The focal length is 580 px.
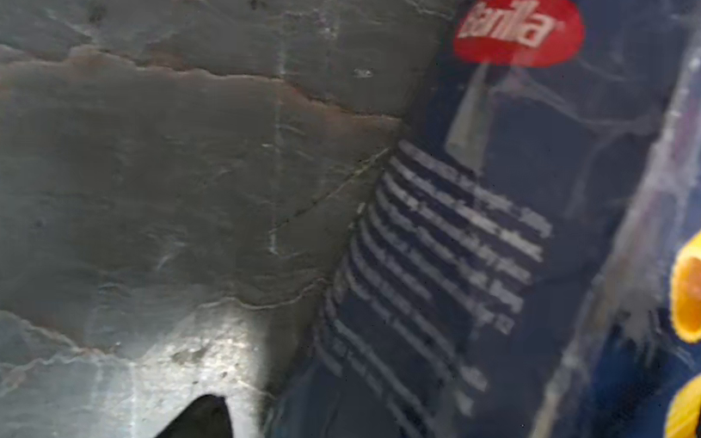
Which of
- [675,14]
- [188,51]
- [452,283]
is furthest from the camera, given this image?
[188,51]

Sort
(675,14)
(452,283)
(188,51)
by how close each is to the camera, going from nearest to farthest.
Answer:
(675,14) < (452,283) < (188,51)

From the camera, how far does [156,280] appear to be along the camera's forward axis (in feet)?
0.434

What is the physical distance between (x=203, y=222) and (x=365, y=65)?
0.153 feet

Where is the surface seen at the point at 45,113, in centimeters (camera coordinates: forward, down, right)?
(11.7, -1.9, -5.4)

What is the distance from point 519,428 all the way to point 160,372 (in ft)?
0.263

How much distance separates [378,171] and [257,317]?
4.0cm

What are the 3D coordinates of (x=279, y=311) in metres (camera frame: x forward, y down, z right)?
(0.143, 0.018, -0.015)

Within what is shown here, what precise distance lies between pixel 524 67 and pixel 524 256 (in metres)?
0.031

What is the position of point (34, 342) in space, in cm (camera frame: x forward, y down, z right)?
(12.9, 2.0, -5.7)

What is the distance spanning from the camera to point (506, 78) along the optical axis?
9.9 cm

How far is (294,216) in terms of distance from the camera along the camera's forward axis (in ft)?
0.451

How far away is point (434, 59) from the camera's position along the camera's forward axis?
0.449 feet

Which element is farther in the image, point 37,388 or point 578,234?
point 37,388

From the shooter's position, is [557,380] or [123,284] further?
[123,284]

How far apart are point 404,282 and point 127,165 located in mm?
59

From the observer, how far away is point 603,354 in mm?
86

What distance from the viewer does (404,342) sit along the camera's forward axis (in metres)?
0.108

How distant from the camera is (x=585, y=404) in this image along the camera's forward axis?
0.286ft

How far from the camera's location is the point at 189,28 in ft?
0.393

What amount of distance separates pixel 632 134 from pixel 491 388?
0.042 m

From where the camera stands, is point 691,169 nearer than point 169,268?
Yes

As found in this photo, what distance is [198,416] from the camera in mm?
99
